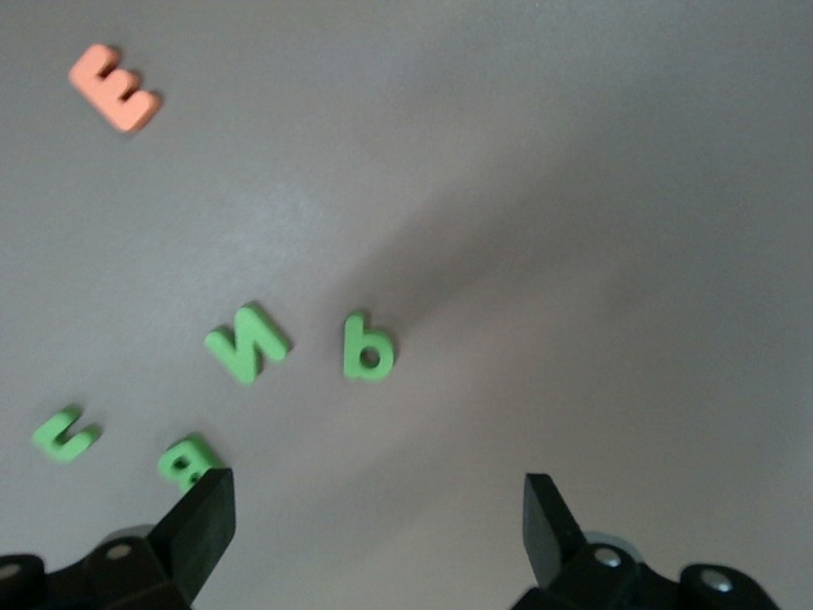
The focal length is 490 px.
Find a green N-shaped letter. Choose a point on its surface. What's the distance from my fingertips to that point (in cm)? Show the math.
Where the fingertips would meet: pixel (379, 496), depth ≈ 16.4 cm
Green N-shaped letter: pixel (255, 339), depth ≈ 24.0 cm
Ahead = object depth − fingertip depth = 24.0 − 16.4 = 7.6 cm
Right of the fingertips ≈ -6.5 cm
Down from the fingertips ≈ -4.8 cm
Distance = √(ahead² + right² + down²) = √(7.6² + (-6.5)² + (-4.8)²) = 11.1 cm
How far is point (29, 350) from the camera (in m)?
0.248
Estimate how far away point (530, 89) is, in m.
0.216
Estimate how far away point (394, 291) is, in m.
0.241
